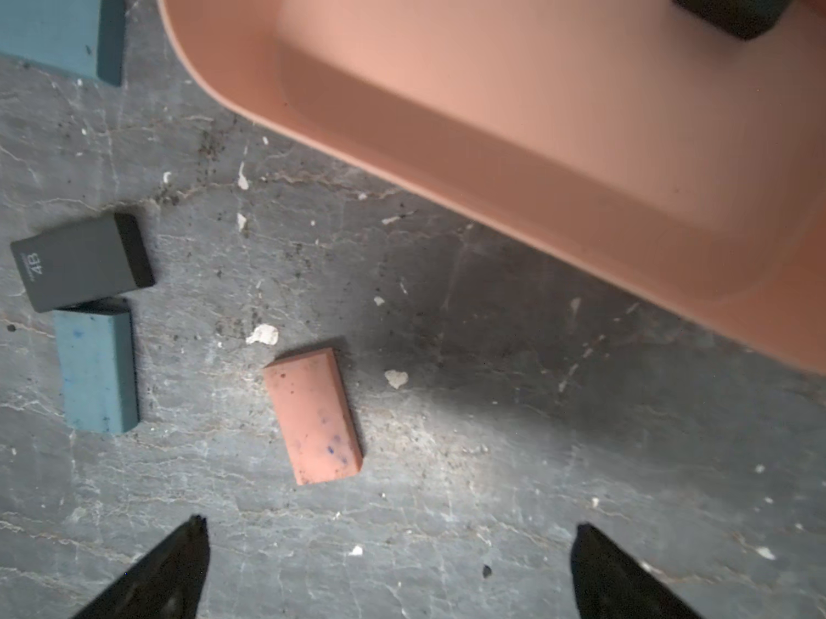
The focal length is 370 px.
[request] Along its longest axis, how long is the dark grey eraser at [85, 262] in centimetres? Leave out the unit.
[reply] 4.7
